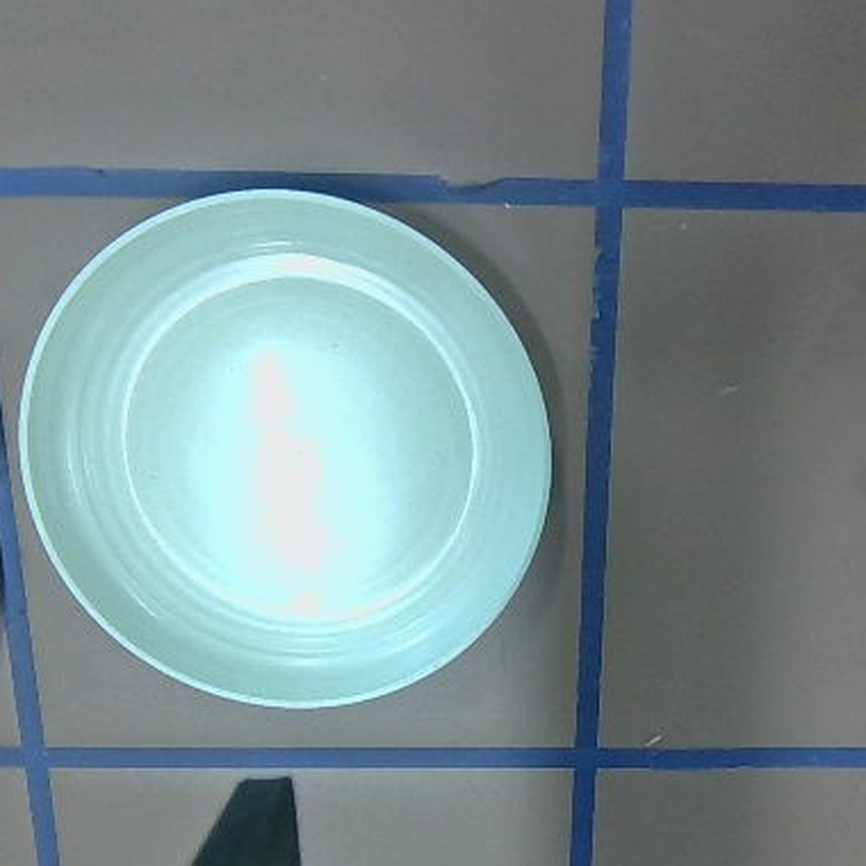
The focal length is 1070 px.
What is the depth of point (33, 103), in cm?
38.0
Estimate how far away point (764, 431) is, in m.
0.425
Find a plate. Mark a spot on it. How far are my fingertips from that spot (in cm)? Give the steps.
Where the fingertips would meet: pixel (617, 797), depth ≈ 15.9 cm
Plate: pixel (286, 452), depth ≈ 41.4 cm
Forward = object depth − fingertip depth = 41.4 − 15.9 = 25.5 cm
Right of the fingertips ≈ -11.0 cm
Down from the fingertips ≈ -7.2 cm
Straight-line distance = √(forward² + right² + down²) = √(25.5² + (-11.0)² + (-7.2)²) = 28.7 cm
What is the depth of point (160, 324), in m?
0.395
